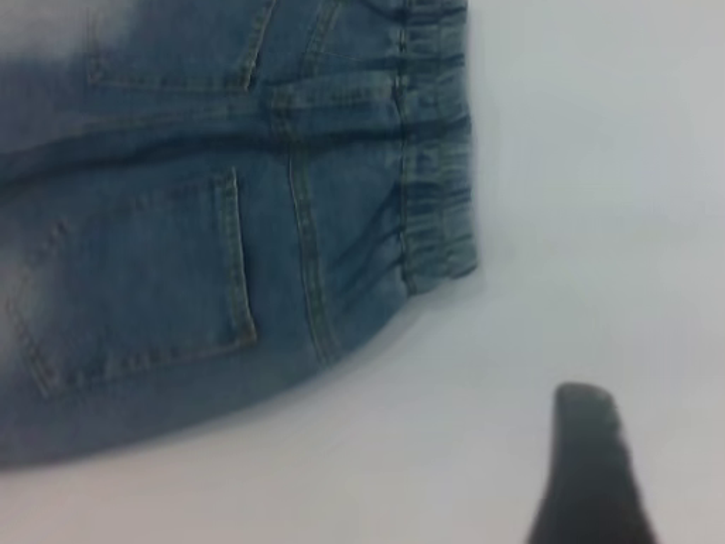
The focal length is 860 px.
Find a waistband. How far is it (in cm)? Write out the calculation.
Position in the image: (435, 134)
Edges: (403, 140), (469, 137)
Size in the image = √((469 - 403)² + (140 - 137)²) = 66 px
Real size ≈ 3.9 cm
Depth = focal length · real size / size in the image = 860 · 3.9 / 66 = 50.8 cm
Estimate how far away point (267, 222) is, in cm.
49.0
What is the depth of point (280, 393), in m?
0.443
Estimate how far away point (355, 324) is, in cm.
45.2
